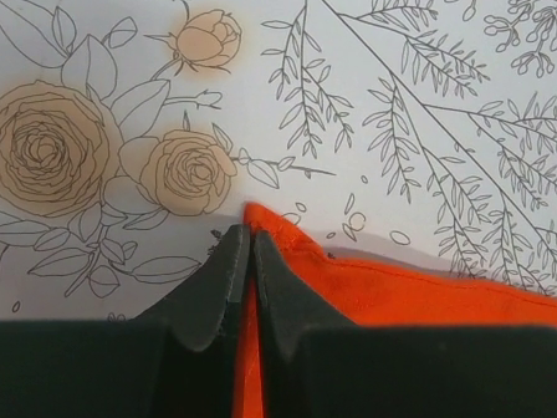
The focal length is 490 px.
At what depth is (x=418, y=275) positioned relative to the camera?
16.7 cm

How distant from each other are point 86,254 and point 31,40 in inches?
2.48

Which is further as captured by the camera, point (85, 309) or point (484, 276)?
point (484, 276)

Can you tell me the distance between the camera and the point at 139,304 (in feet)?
0.491

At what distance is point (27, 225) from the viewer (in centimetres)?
13.8

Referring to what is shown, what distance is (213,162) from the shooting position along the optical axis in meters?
0.147

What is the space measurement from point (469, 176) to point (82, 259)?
128 millimetres

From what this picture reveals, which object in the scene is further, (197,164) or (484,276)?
(484,276)

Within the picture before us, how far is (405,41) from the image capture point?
0.503ft

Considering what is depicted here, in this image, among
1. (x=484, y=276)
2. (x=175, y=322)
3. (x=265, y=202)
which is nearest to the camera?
(x=175, y=322)

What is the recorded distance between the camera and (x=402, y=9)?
15.1cm

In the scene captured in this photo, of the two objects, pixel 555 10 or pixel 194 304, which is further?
pixel 555 10

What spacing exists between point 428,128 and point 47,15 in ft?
0.395

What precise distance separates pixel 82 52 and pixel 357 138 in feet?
0.283

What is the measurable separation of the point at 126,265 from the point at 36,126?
48 mm

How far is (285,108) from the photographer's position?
0.487ft

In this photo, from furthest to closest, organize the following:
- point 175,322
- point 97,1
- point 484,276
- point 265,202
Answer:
point 484,276 > point 265,202 > point 97,1 > point 175,322

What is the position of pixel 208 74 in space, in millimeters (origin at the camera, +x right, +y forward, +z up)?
(-21, 141, 40)

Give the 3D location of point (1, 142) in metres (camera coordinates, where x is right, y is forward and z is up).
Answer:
(-0.078, 0.132, 0.019)

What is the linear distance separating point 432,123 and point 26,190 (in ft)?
0.417

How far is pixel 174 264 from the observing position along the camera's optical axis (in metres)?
0.150

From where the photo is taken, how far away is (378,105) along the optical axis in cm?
15.5

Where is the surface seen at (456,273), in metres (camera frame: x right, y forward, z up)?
(0.061, 0.173, -0.022)
